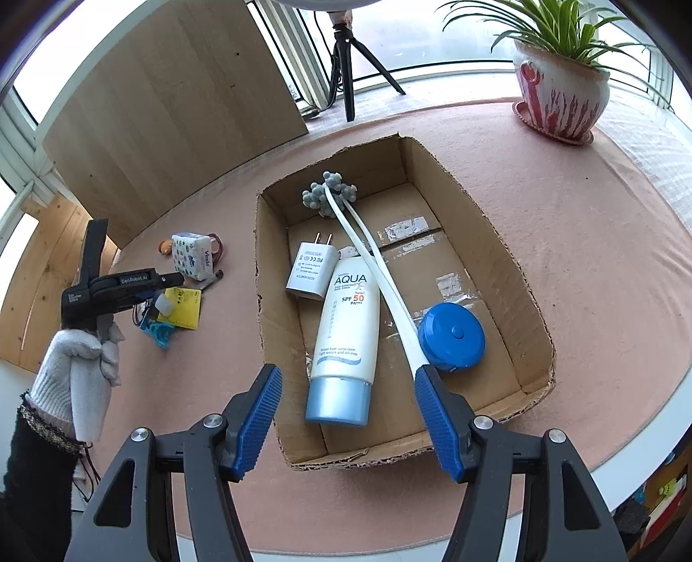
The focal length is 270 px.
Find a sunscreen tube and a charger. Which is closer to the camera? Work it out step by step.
Sunscreen tube: at (344, 358), depth ≈ 17.5 cm
Charger: at (315, 260), depth ≈ 23.1 cm
Depths: 17.5 < 23.1
Closer: sunscreen tube
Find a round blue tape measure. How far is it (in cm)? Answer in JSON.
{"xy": [450, 334], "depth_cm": 17.0}
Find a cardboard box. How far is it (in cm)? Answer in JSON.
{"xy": [440, 248], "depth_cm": 23.1}
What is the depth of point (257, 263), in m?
0.20
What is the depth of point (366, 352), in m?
0.18
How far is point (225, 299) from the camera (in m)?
0.29
